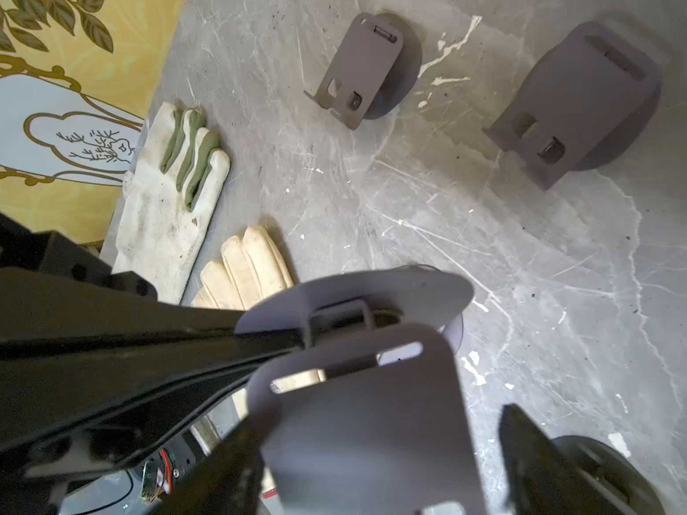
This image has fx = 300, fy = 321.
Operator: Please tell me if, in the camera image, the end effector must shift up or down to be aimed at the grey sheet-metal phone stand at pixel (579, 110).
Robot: up
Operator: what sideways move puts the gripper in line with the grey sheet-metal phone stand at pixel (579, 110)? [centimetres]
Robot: 12.6 cm right
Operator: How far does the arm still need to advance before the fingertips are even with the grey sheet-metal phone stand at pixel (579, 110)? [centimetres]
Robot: about 14.7 cm
